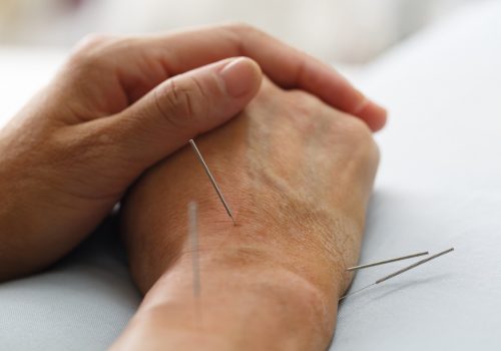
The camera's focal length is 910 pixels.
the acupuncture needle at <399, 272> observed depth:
0.279 m.
